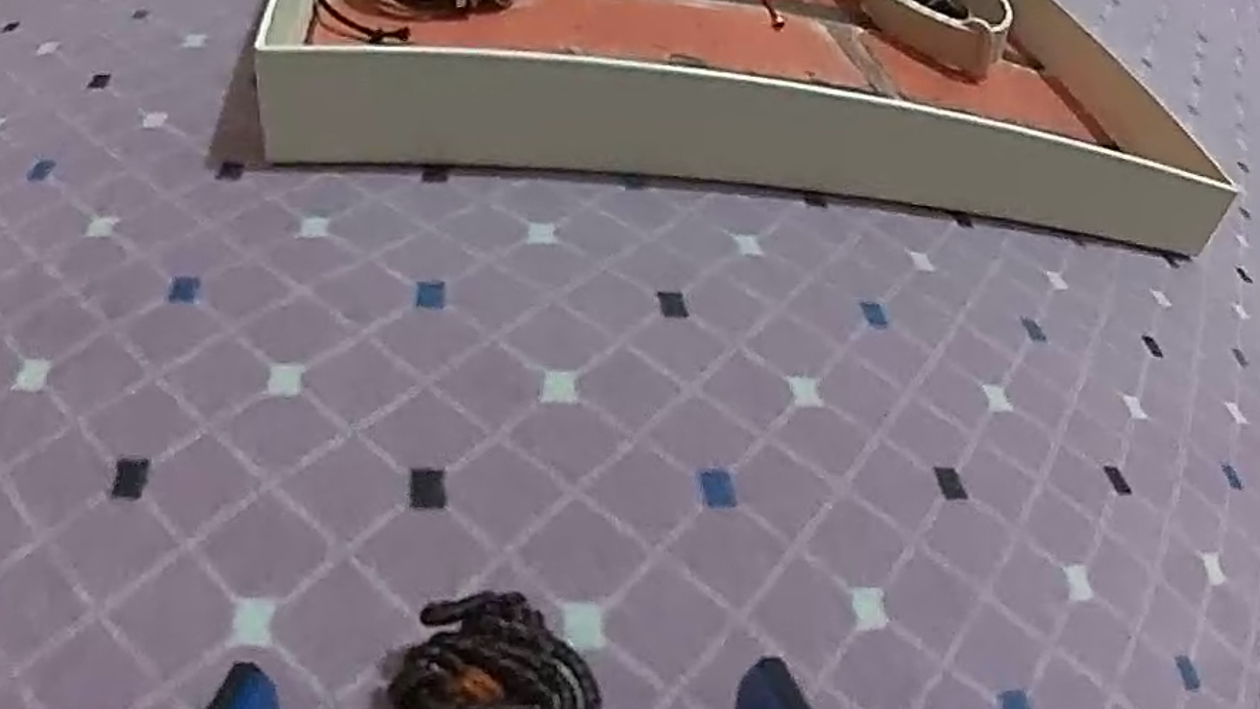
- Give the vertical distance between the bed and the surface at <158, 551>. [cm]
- Around 0.0 cm.
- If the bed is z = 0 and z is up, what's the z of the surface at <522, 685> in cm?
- Around 1.6 cm.
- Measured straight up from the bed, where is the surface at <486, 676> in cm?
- Around 1.6 cm.
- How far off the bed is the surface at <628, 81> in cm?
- Around 2.7 cm.
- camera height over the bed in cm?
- Around 12.8 cm.
